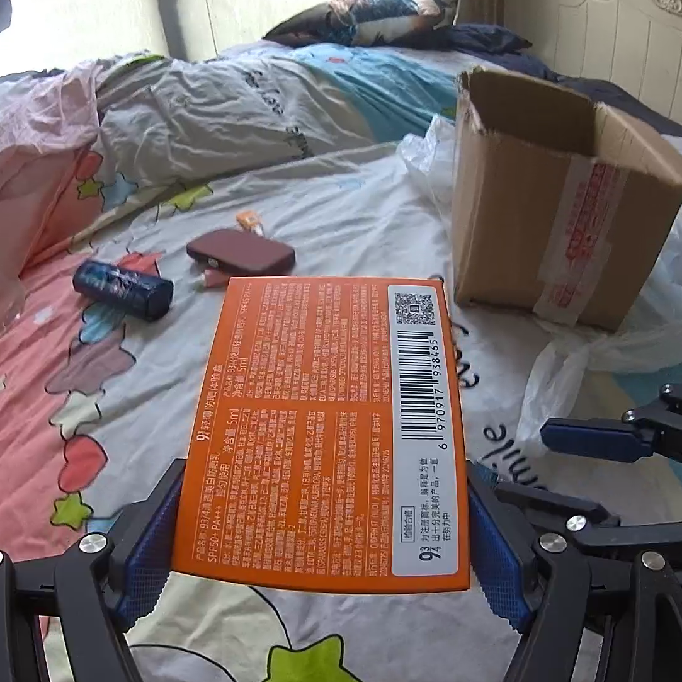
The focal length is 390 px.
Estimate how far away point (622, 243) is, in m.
0.20
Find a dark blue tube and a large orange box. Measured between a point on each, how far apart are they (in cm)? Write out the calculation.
Dark blue tube: pixel (121, 288), depth ≈ 31.5 cm
Large orange box: pixel (329, 430), depth ≈ 10.0 cm
Gap across the image ≈ 20.3 cm
Depth gap = 31.5 − 10.0 = 21.5 cm
Straight-line distance = √(gap across the image² + depth gap²) = √(20.3² + 21.5²) = 29.6 cm
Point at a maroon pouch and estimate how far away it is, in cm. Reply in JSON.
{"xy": [238, 250], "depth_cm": 34.1}
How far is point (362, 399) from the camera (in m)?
0.10
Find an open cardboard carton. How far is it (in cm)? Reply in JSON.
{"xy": [557, 210], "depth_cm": 20.0}
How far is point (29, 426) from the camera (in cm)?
26.2
